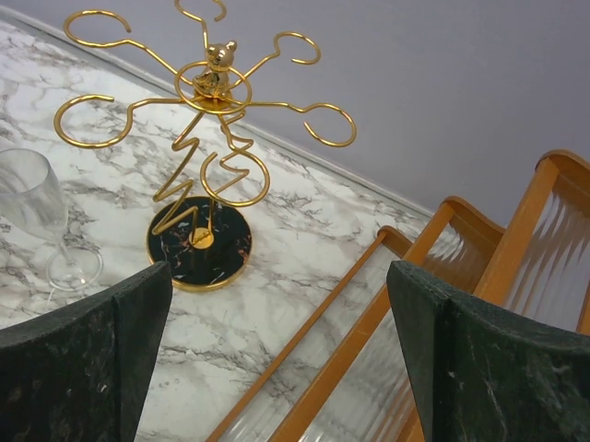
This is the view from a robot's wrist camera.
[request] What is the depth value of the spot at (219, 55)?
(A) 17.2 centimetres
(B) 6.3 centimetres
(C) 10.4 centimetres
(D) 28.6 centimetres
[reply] D
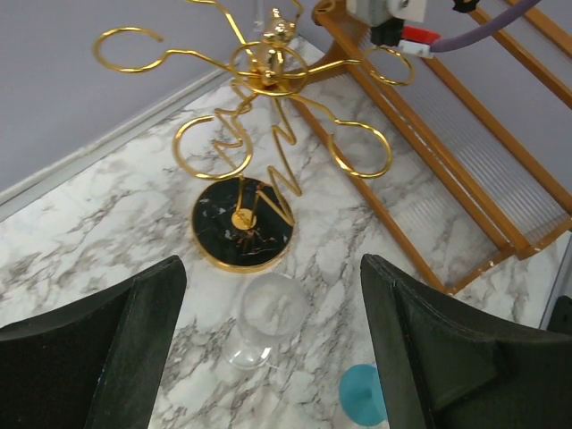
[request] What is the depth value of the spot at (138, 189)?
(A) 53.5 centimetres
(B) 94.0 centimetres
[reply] A
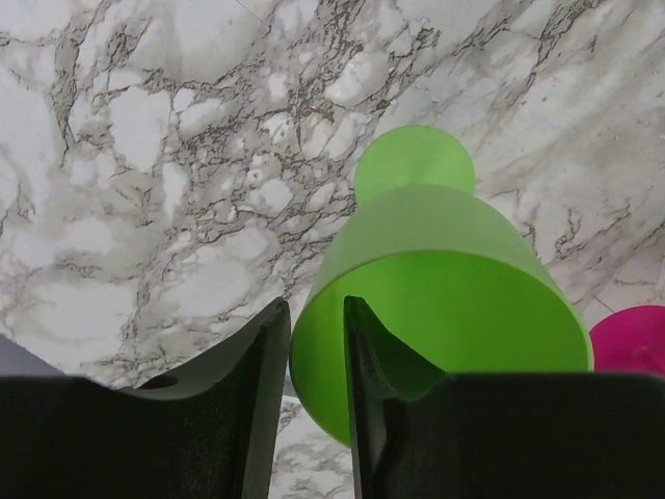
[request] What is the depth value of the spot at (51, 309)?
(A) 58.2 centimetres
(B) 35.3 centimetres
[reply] B
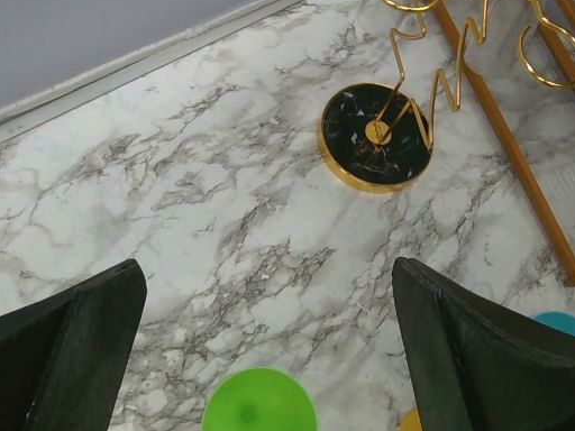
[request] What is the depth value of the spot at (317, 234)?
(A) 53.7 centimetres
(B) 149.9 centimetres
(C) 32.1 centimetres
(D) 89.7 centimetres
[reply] A
